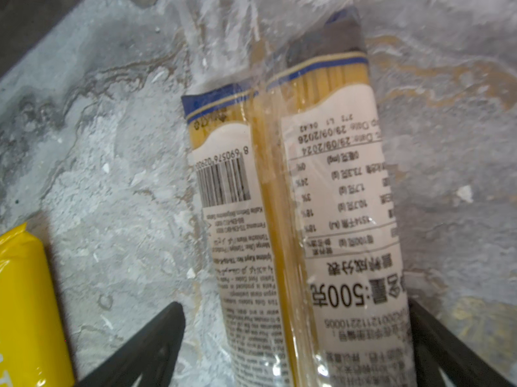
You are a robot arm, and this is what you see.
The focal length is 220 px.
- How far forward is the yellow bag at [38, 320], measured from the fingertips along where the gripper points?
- approximately 32 mm
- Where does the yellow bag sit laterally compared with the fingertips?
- left 166 mm
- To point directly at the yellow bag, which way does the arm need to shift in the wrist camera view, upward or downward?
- down
